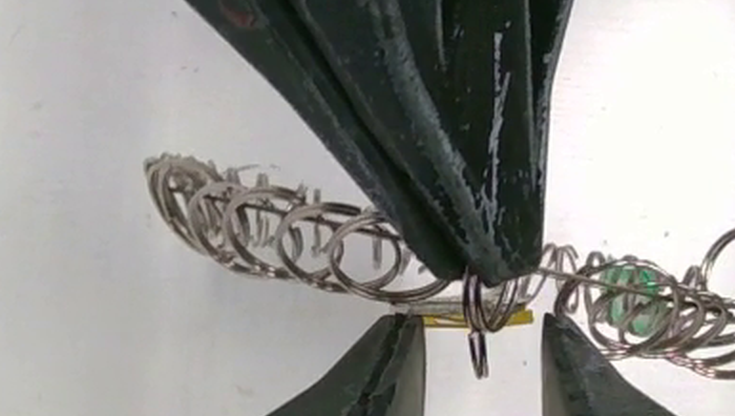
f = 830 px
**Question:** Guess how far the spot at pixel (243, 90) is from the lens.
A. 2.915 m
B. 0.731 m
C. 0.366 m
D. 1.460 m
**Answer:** C.

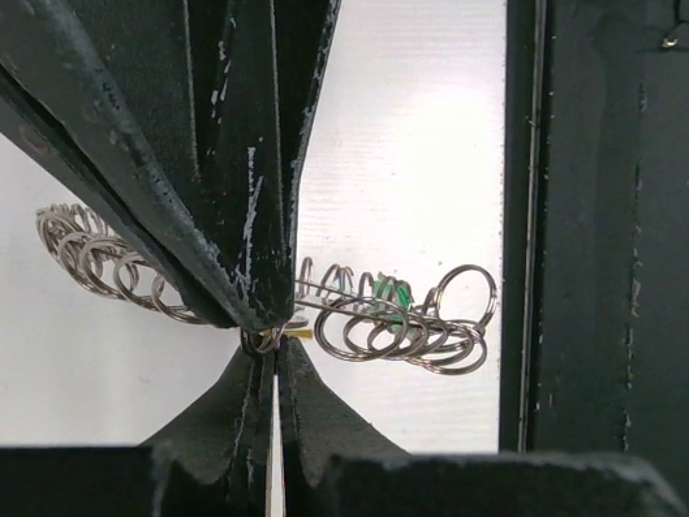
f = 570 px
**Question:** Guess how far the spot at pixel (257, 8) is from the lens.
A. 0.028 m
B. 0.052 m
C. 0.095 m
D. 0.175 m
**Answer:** C.

